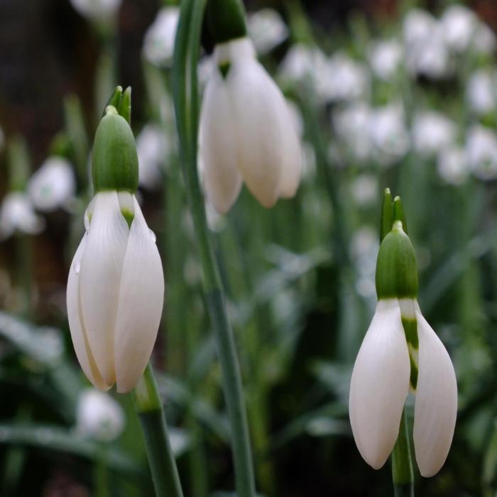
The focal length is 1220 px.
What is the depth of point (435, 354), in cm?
15.0
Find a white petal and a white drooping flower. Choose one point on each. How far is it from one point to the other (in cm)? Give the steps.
White petal: pixel (137, 304), depth ~ 15.0 cm
White drooping flower: pixel (402, 368), depth ~ 14.9 cm
Offset across the image ~ 3.3 cm
Depth offset = 15.0 - 14.9 = 0.1 cm
Distance = sqrt(offset across the image**2 + depth offset**2) = sqrt(3.3**2 + 0.1**2) = 3.3 cm
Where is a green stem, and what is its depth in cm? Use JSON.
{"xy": [402, 462], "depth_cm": 16.3}
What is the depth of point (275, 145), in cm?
18.9
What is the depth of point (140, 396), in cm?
16.8
